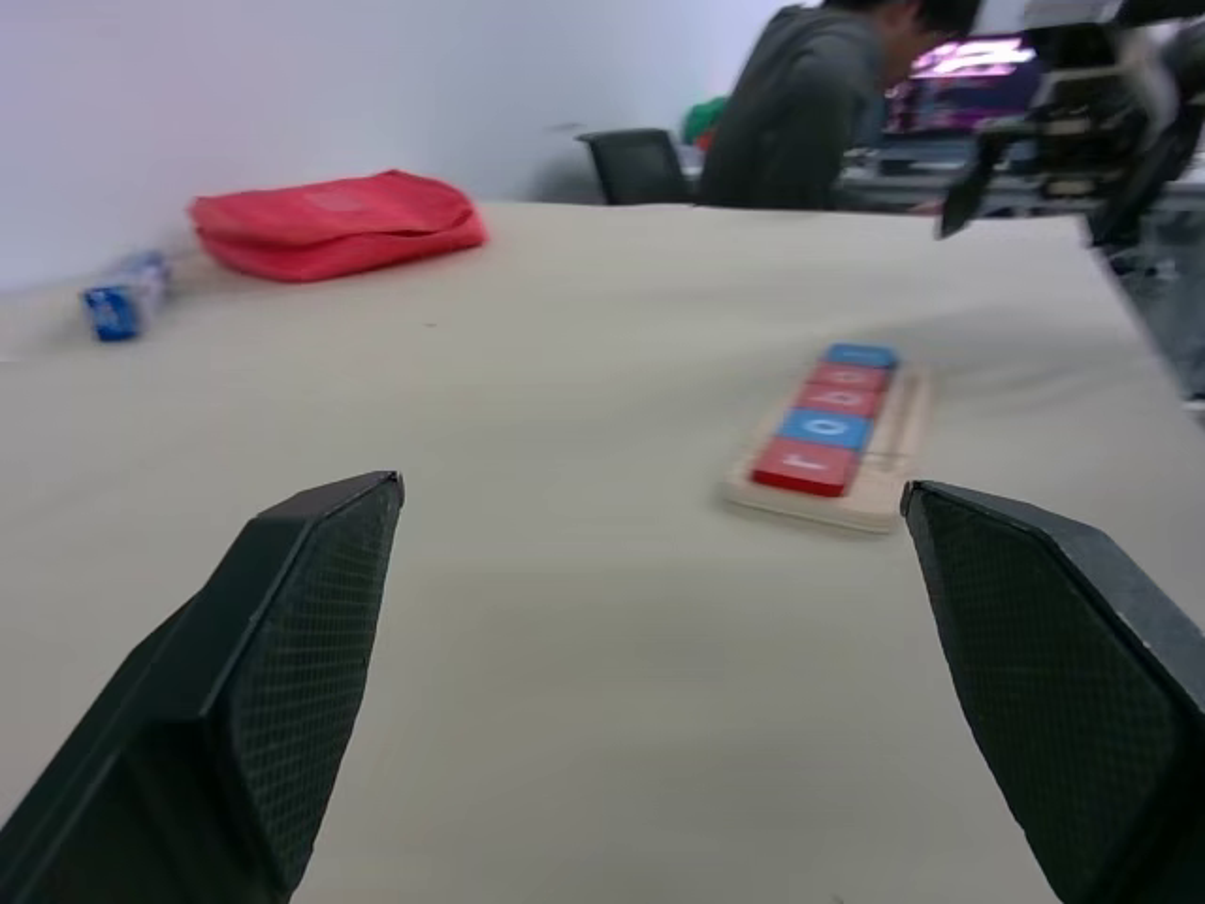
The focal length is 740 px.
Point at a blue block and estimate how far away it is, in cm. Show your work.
Location: (821, 428)
Edges: (784, 420), (869, 436)
Size in pixels = sqrt((869 - 784)^2 + (436 - 420)^2) = 86 px
True size ≈ 3.4 cm
Depth = focal length * true size / size in pixels = 740 * 3.4 / 86 = 29.3 cm
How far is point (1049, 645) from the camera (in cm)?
7.0
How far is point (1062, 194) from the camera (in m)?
0.385
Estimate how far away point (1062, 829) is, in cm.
6.7
